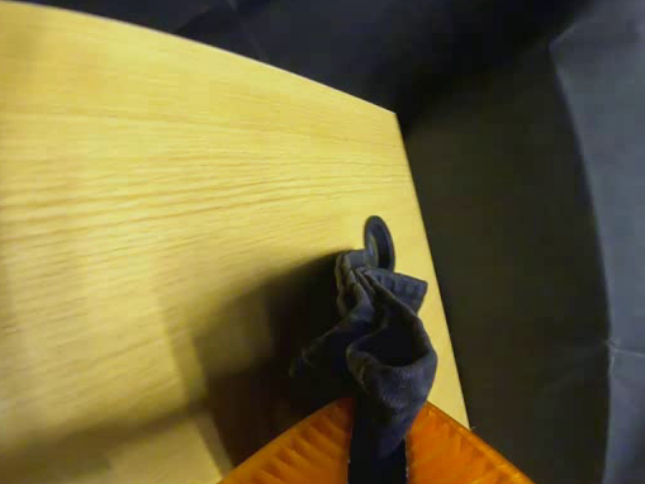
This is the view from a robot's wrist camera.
**Question:** Camera-to-point at (636, 53) range?
**Answer:** Roughly 9.7 in.

**Question:** Camera-to-point at (555, 217) range?
**Answer:** Roughly 12.7 in.

**Question:** Camera-to-point at (388, 37) range?
**Answer:** Roughly 14.7 in.

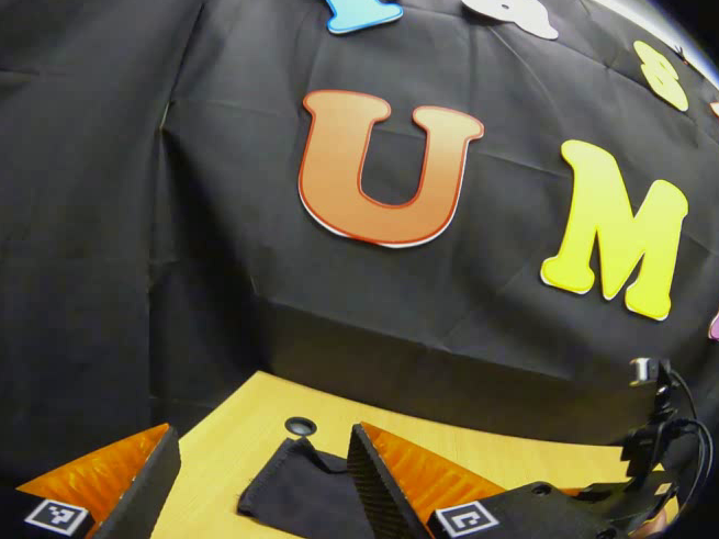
**Question:** Camera-to-dark jeans at pixel (304, 498) range?
**Answer:** Roughly 12.9 in.

**Question:** Camera-to-point at (405, 184) range?
**Answer:** Roughly 22.0 in.

**Question:** Camera-to-point at (451, 509) range?
**Answer:** Roughly 2.8 in.

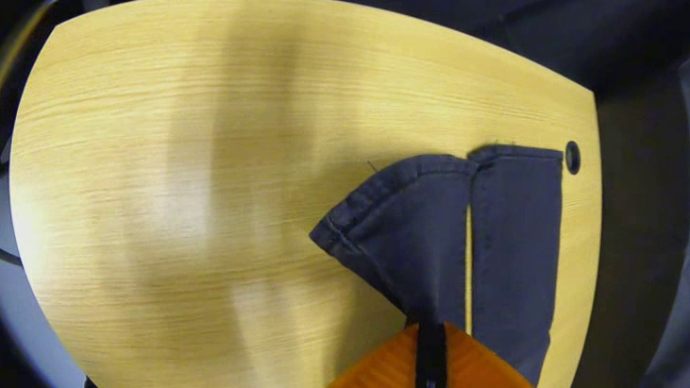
**Question:** Camera-to-point at (392, 346) range?
**Answer:** Roughly 4.6 in.

**Question:** Camera-to-point at (611, 357) range?
**Answer:** Roughly 14.8 in.

**Question:** Camera-to-point at (219, 179) range?
**Answer:** Roughly 7.6 in.

